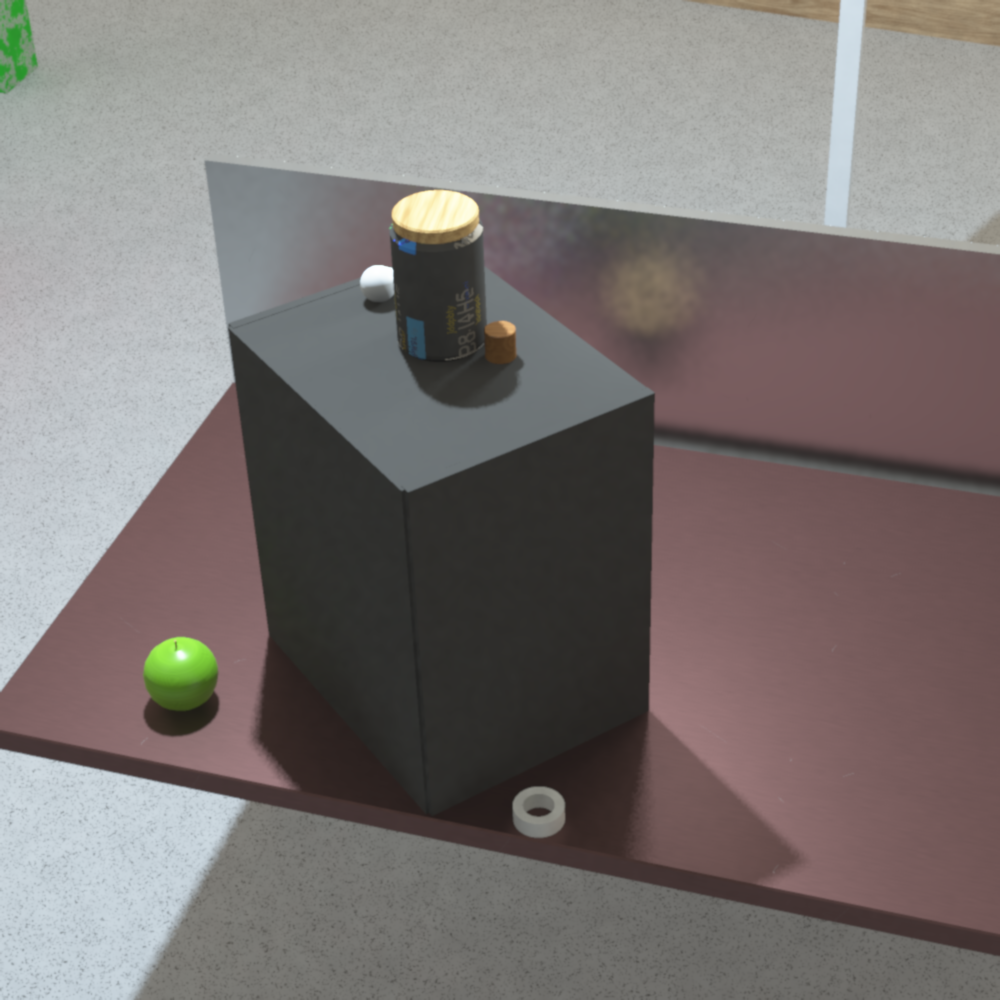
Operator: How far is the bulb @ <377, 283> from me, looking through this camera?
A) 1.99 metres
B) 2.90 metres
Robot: A) 1.99 metres
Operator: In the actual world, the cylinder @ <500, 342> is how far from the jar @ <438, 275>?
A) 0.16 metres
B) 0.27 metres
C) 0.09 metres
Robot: C) 0.09 metres
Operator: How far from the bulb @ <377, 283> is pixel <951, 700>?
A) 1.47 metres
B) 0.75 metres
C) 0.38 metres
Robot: B) 0.75 metres
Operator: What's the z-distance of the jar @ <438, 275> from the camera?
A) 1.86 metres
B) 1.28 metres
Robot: A) 1.86 metres
